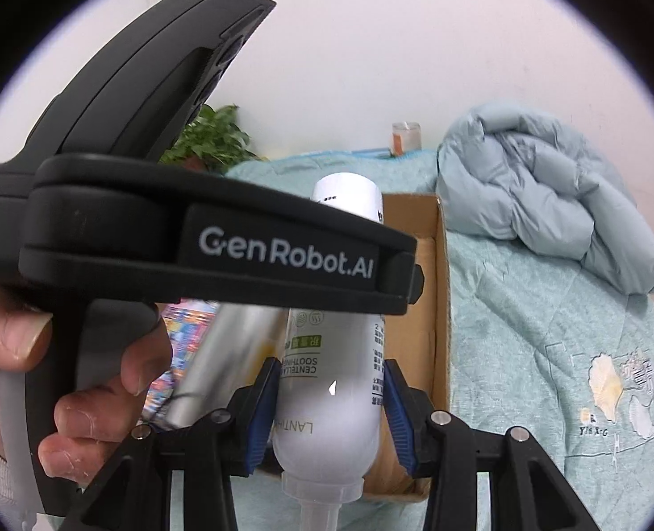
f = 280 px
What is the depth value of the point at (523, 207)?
In this image, the depth of the point at (523, 207) is roughly 13.0 in.
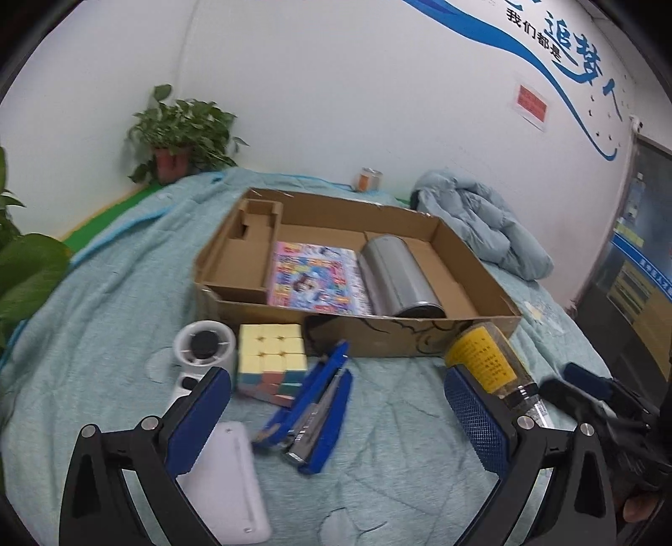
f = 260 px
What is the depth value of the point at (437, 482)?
In this image, the depth of the point at (437, 482) is roughly 7.3 in.
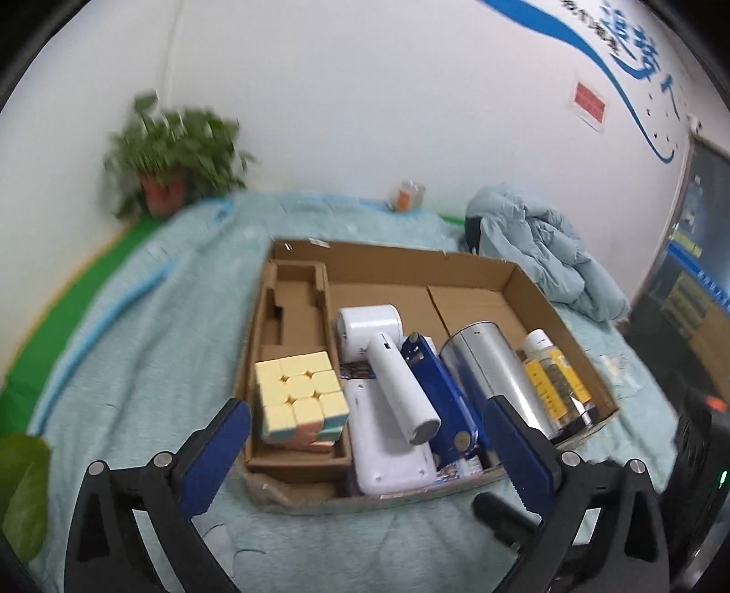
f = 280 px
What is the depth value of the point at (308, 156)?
In this image, the depth of the point at (308, 156) is roughly 30.3 in.
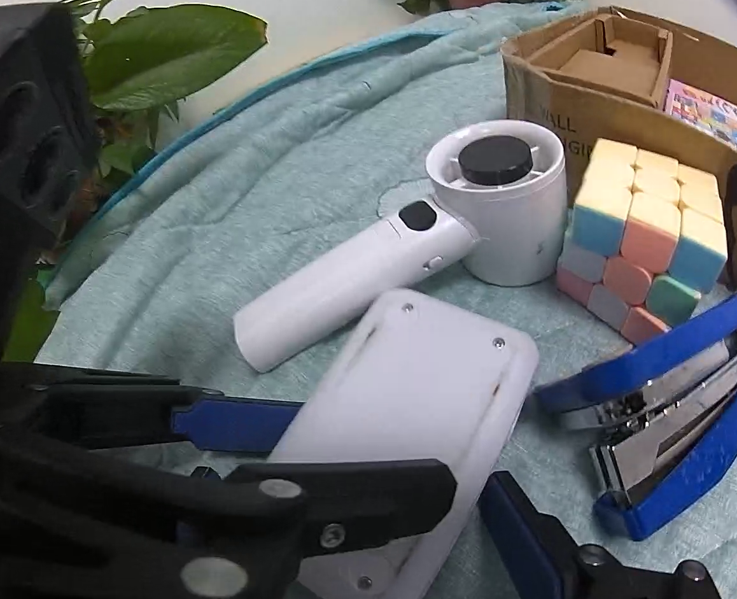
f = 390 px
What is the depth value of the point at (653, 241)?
In this image, the depth of the point at (653, 241) is roughly 4.2 in.
